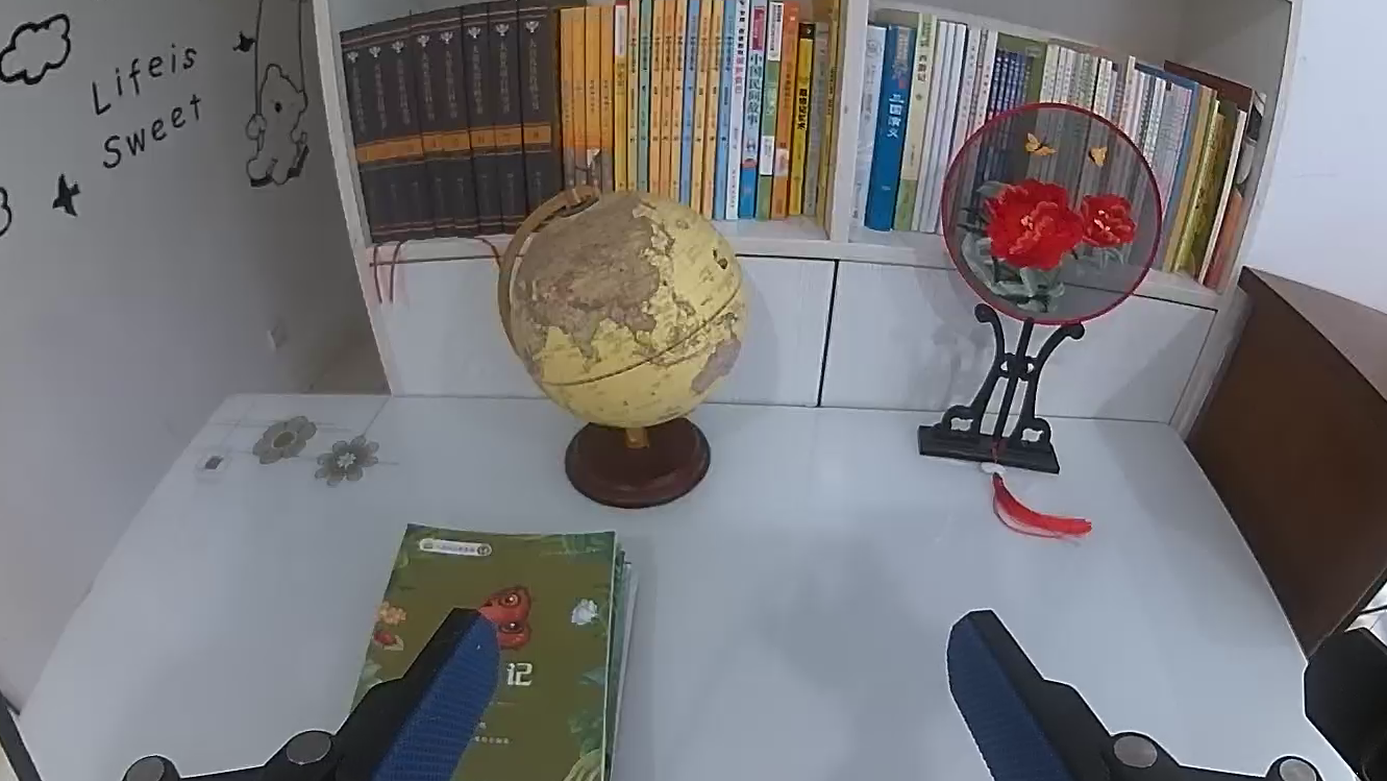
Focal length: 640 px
> If the olive-green book at x=529, y=775 and the blue book at x=900, y=41 traded places in a tray, with the blue book at x=900, y=41 moving to where the olive-green book at x=529, y=775 is, which way in the image would the blue book at x=900, y=41 move, right or left?
left
> Does a push to the right in the image carry the yellow globe toward or away from the blue book at x=900, y=41?
toward
> If a depth cutoff kept only the closer of the blue book at x=900, y=41 and the olive-green book at x=529, y=775, would the blue book at x=900, y=41 be cut out?
yes
